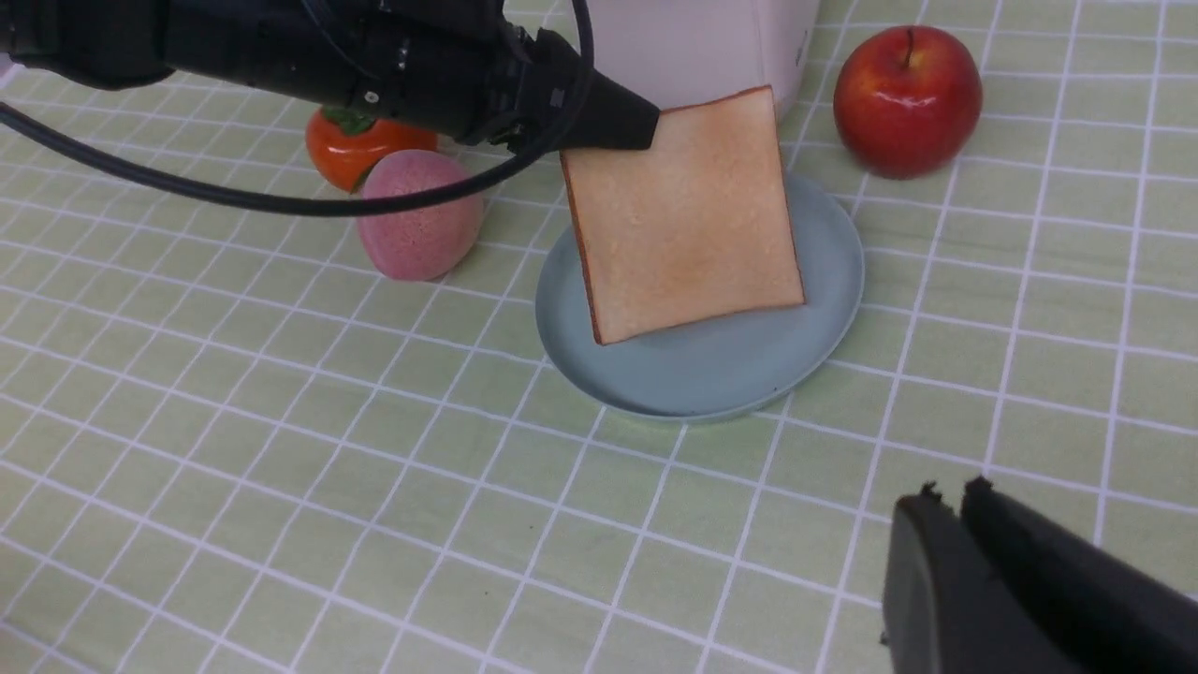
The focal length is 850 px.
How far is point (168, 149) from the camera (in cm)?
74.4
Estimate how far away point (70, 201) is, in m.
0.74
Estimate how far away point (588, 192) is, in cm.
42.6
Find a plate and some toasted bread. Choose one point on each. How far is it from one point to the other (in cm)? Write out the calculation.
Plate: at (705, 371), depth ≈ 45.8 cm
Toasted bread: at (679, 209), depth ≈ 43.1 cm
Difference in the image plane ≈ 8.4 cm
Depth difference = 45.8 - 43.1 = 2.7 cm
Straight-line distance = sqrt(difference in the image plane^2 + depth difference^2) = sqrt(8.4^2 + 2.7^2) = 8.8 cm
